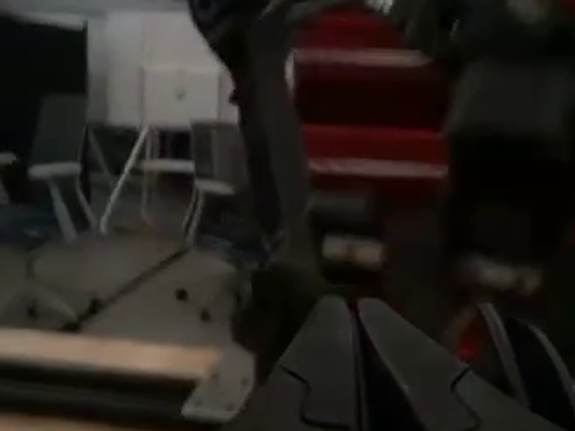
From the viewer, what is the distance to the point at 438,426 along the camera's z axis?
6.1 cm

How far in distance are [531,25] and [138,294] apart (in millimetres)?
3227

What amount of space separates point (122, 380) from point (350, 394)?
53.4 cm

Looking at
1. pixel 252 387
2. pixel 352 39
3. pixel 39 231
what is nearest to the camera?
pixel 252 387

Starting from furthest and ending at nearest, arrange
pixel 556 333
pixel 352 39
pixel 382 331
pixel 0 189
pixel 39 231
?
1. pixel 0 189
2. pixel 39 231
3. pixel 352 39
4. pixel 556 333
5. pixel 382 331

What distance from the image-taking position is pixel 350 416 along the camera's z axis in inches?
2.48

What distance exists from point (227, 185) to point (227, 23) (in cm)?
249.9

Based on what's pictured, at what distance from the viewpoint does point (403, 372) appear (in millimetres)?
74

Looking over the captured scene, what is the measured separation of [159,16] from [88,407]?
15.304ft

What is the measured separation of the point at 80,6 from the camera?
5063mm

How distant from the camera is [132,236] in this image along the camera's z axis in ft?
15.252

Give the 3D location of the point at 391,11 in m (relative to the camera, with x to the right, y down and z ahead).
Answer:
(0.067, -0.130, 0.364)

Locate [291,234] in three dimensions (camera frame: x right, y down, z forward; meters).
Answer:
(0.003, 0.015, 0.450)

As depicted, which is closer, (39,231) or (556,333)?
(556,333)

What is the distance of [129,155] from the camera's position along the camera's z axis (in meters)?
4.859

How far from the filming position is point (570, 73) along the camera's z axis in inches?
8.57

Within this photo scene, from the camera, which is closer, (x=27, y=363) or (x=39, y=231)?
(x=27, y=363)

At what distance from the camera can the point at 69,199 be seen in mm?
2807

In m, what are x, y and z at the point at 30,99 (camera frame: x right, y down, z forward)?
(-1.760, -0.795, 3.986)

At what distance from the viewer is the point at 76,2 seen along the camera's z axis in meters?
5.055

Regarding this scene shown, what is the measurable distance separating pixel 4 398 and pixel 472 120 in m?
0.485

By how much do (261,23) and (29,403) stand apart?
1.285ft
